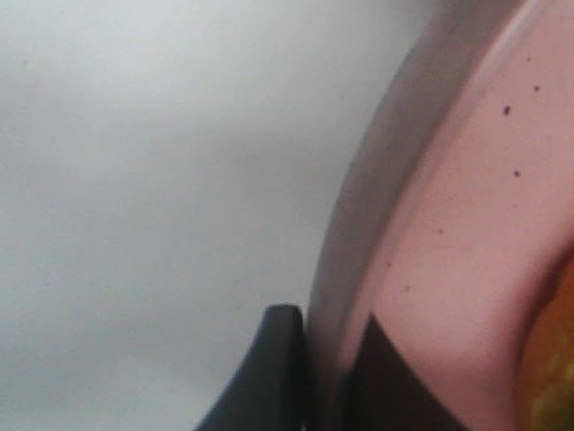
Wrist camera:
1. Where along the depth axis is pixel (6, 78), counting from the camera in m?
0.177 m.
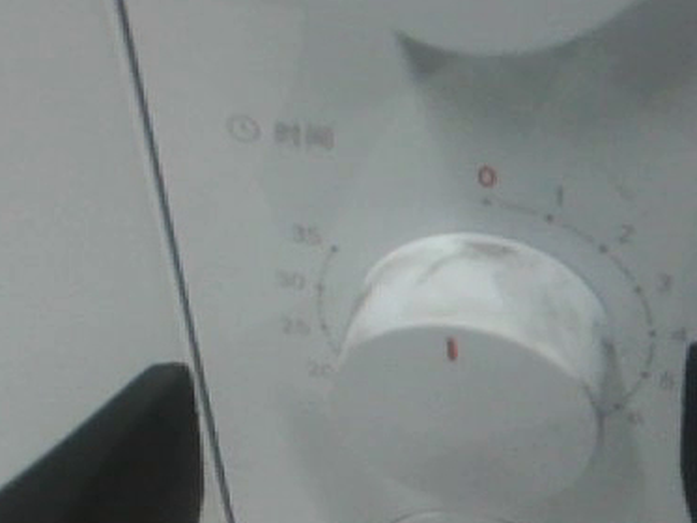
2. Where along the depth axis is pixel (21, 497), counting from the camera in m?
0.091 m.
